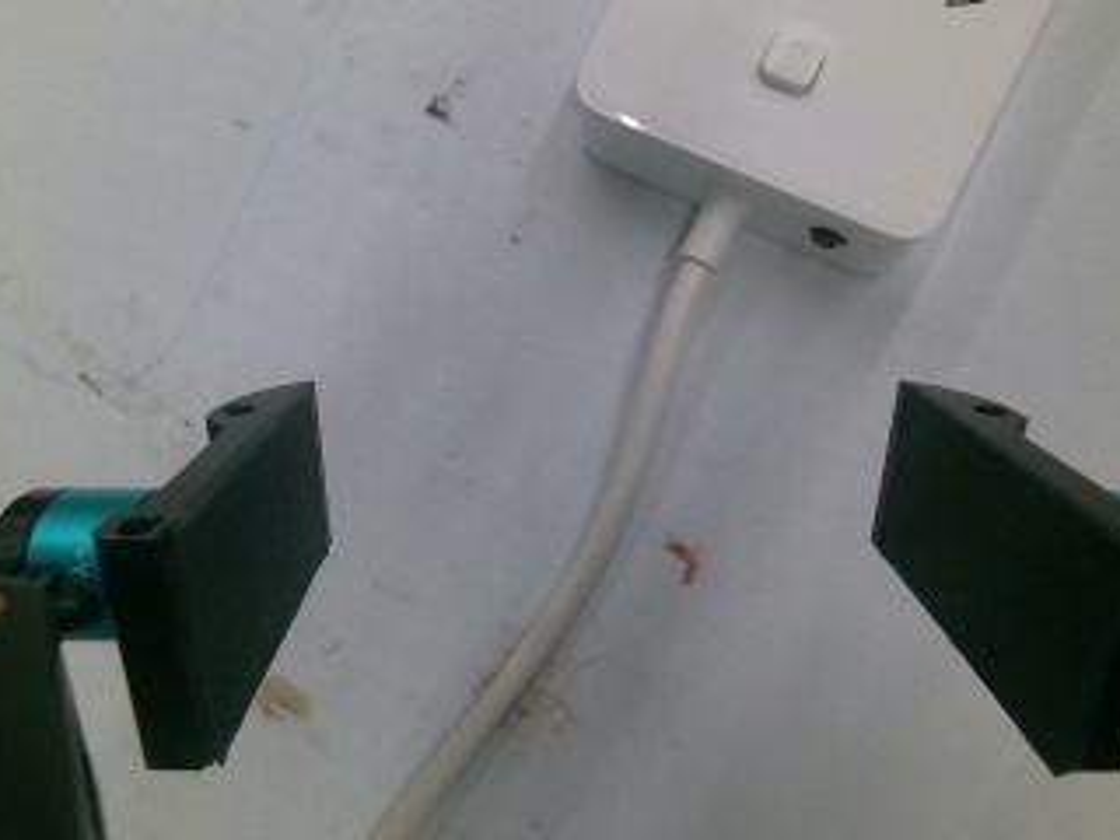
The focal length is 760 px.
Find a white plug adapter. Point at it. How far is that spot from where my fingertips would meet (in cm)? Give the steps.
Where the fingertips would meet: pixel (604, 463), depth ~ 11.2 cm
White plug adapter: pixel (799, 103), depth ~ 16.2 cm
Ahead = object depth - fingertip depth = 16.2 - 11.2 = 5.0 cm
Right of the fingertips ~ 4.7 cm
Down from the fingertips ~ -7.4 cm
Distance = sqrt(ahead**2 + right**2 + down**2) = sqrt(5.0**2 + 4.7**2 + (-7.4)**2) = 10.1 cm
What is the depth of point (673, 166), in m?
0.17
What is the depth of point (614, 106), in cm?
16.8
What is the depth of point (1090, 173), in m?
0.18
